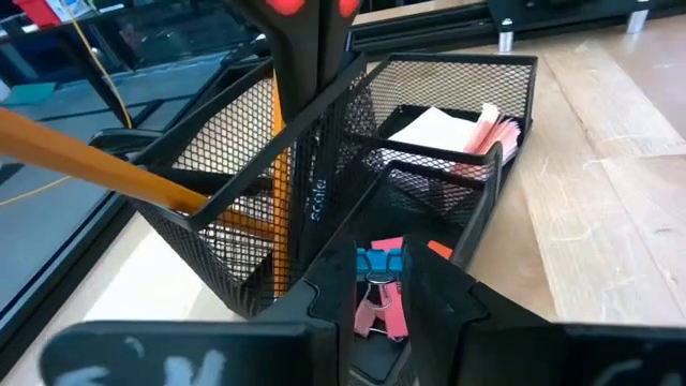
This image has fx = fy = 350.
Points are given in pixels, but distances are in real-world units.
Between the spot at pixel column 642, row 138 and the spot at pixel column 353, row 72, the distance is nineteen centimetres.
The range from the camera to the spot at pixel column 584, row 367 is three centimetres.
The vector from the spot at pixel column 552, row 299 to the spot at pixel column 584, row 367 has a length of fourteen centimetres.
